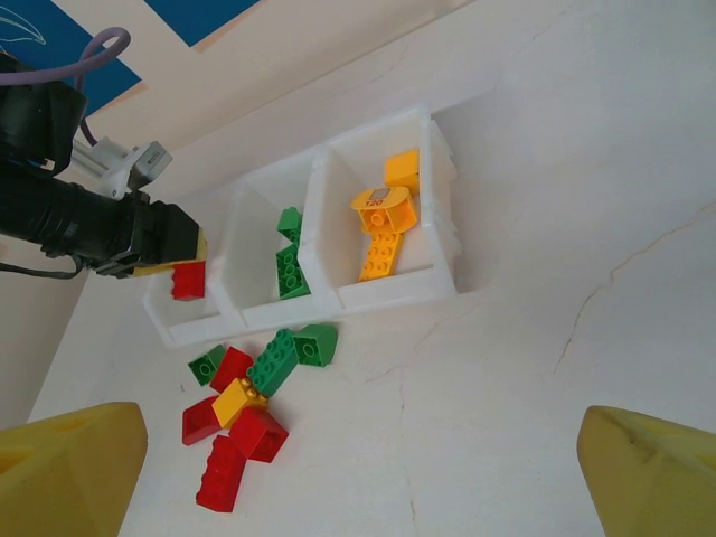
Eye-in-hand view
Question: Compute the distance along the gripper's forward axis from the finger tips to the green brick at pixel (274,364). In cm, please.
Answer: 27.9

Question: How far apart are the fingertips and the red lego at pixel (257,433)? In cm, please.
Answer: 33.4

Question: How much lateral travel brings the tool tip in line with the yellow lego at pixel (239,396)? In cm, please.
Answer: left by 11.7

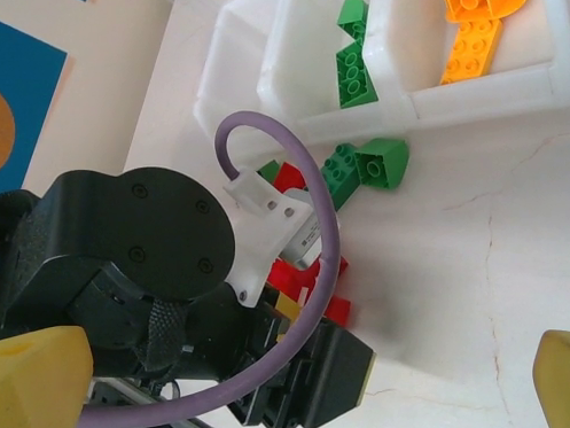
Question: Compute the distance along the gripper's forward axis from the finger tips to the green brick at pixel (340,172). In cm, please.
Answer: 27.8

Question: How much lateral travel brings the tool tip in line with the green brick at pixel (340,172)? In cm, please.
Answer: right by 2.4

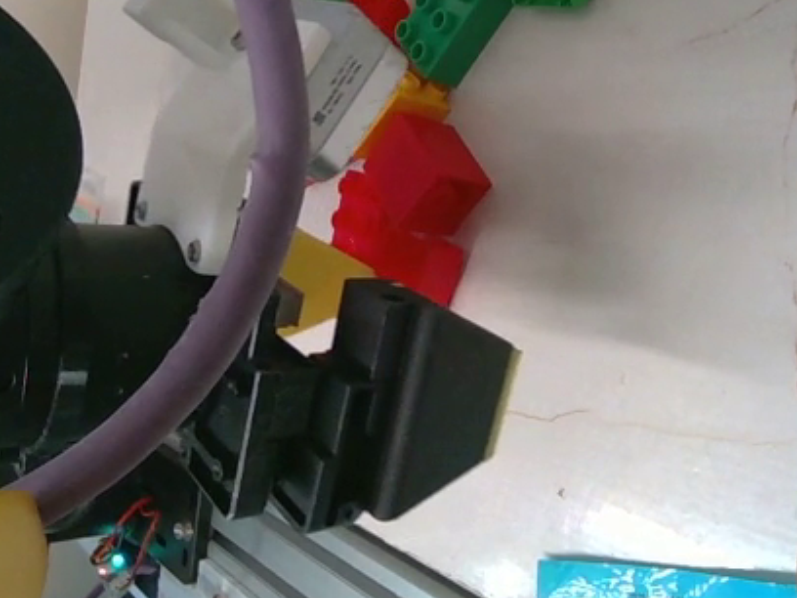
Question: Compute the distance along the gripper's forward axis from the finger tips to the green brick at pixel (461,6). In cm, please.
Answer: 25.8

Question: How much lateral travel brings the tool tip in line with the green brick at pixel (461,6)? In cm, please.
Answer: right by 1.6

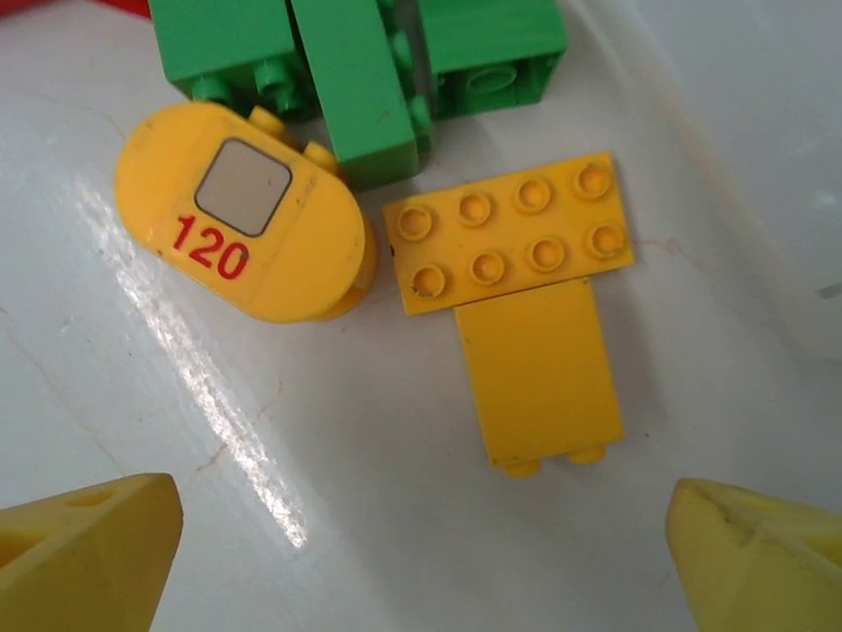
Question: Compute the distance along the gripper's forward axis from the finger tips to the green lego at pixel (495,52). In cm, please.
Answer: 6.5

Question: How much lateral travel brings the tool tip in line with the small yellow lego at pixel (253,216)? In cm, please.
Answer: left by 4.1

